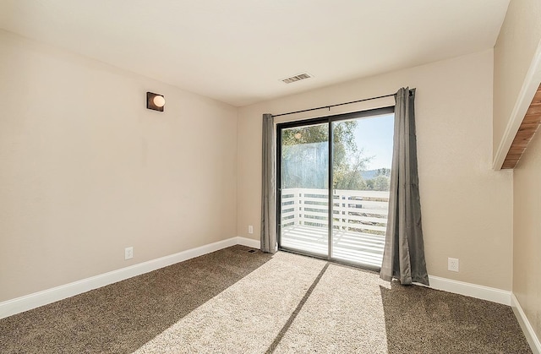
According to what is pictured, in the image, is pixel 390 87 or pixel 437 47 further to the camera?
pixel 390 87

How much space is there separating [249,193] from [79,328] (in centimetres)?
274

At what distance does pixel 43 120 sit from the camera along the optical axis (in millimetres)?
2348

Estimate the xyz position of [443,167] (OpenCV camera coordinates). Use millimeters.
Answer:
(1799, -97, 2645)

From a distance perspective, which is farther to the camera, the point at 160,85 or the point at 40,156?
the point at 160,85

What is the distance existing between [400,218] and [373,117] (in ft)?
4.22

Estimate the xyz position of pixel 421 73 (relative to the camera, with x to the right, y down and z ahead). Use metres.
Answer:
(1.64, -1.13, 2.77)

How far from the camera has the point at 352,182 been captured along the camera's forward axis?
134 inches

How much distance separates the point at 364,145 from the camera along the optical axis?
3316mm

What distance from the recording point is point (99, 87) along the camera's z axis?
270cm

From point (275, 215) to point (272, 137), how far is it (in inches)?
47.2

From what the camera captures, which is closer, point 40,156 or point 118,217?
point 40,156

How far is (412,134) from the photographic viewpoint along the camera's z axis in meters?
2.76

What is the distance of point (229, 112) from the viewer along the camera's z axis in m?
4.29

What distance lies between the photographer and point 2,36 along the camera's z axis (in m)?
2.13

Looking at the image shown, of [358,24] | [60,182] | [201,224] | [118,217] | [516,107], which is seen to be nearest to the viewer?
[516,107]

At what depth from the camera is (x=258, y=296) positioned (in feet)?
8.12

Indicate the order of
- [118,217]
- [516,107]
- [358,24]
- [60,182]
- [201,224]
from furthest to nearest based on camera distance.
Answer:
[201,224] > [118,217] > [60,182] > [358,24] > [516,107]

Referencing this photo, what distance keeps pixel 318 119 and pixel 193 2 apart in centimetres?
224

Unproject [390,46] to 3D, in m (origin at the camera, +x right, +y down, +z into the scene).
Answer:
(1.12, -1.23, 2.38)

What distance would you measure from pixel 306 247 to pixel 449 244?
1.81m

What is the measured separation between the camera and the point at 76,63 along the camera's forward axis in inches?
99.9

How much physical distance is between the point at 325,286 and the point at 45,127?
3146 mm
